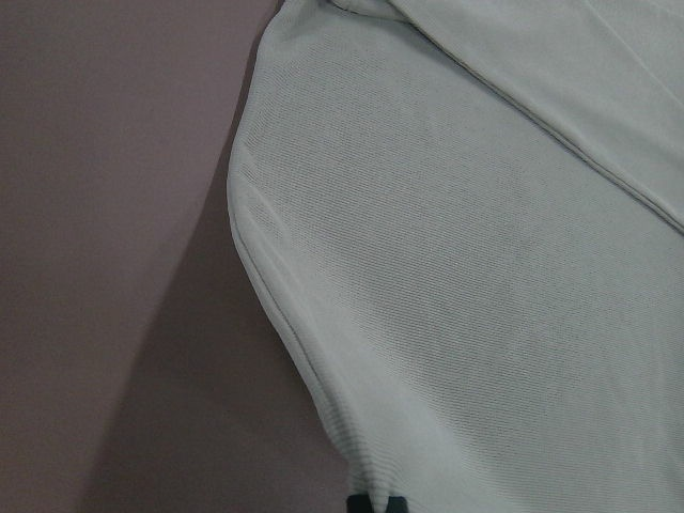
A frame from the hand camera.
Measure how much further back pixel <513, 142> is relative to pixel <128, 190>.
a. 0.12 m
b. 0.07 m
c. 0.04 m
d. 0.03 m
a.
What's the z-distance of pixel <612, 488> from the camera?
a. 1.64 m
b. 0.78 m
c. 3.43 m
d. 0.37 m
d.
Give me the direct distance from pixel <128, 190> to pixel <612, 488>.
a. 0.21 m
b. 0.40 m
b.
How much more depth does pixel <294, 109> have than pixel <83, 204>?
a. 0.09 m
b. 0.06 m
b.
